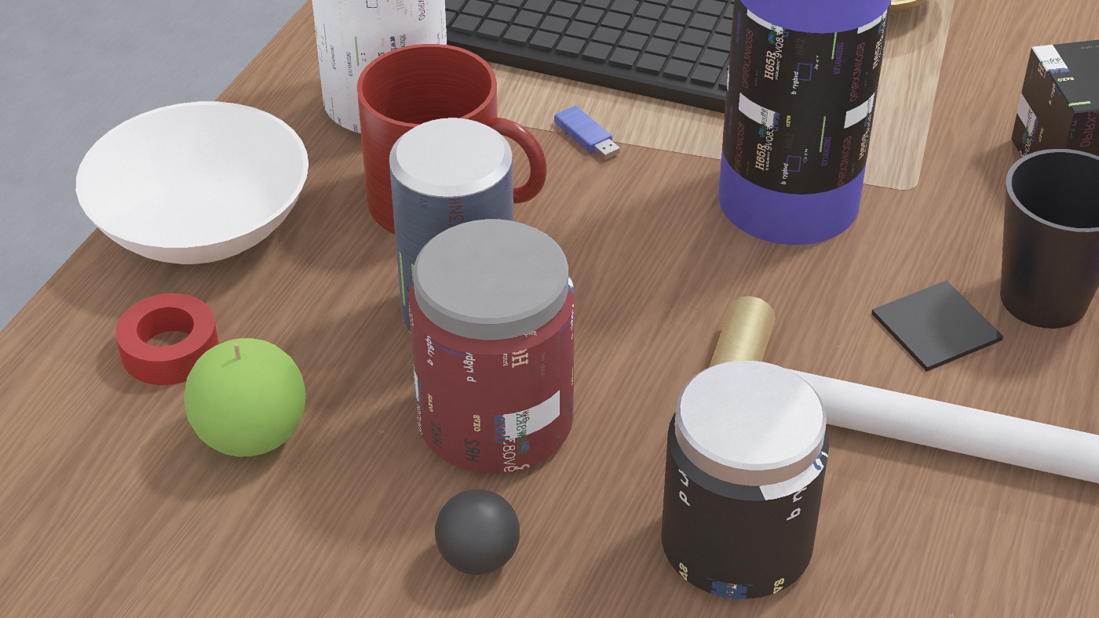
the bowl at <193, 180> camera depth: 44.7 in.
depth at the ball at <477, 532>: 34.9 in.
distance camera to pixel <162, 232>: 43.3 in.
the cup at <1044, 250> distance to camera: 39.3 in.
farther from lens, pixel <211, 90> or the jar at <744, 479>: Pixel <211, 90>.
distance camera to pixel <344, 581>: 35.9 in.
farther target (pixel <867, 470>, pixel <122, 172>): Pixel <122, 172>.
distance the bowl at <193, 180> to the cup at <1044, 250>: 20.4 in.
